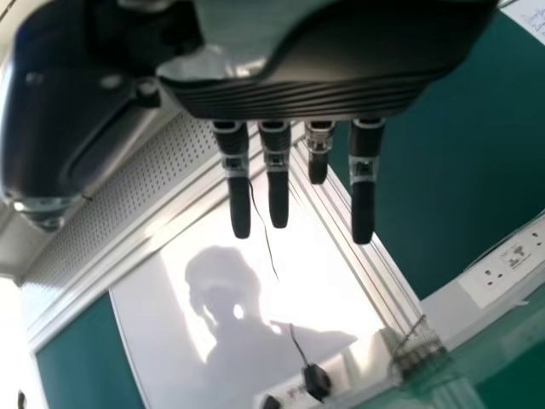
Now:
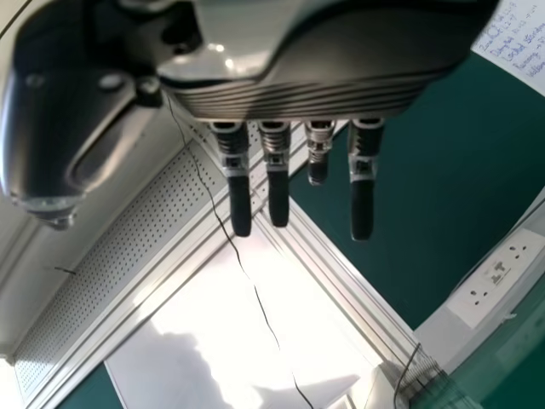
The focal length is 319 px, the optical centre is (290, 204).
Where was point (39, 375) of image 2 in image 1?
[44, 297]
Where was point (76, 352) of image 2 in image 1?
[82, 277]
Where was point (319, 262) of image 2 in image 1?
[336, 216]
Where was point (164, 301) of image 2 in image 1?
[176, 235]
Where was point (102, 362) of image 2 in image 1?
[107, 290]
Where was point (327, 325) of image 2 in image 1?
[334, 281]
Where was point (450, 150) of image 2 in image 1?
[488, 123]
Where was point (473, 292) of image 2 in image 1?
[487, 272]
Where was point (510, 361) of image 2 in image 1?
[512, 351]
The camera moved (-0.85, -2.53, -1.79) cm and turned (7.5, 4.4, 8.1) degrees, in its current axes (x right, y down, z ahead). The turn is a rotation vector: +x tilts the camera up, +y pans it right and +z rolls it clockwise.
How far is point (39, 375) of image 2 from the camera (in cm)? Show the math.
In image 1: (44, 297)
Lens distortion: too large to triangulate
Estimated depth ≈ 83.1 cm
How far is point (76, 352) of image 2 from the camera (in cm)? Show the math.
In image 1: (82, 277)
Lens distortion: too large to triangulate
Estimated depth ≈ 81.2 cm
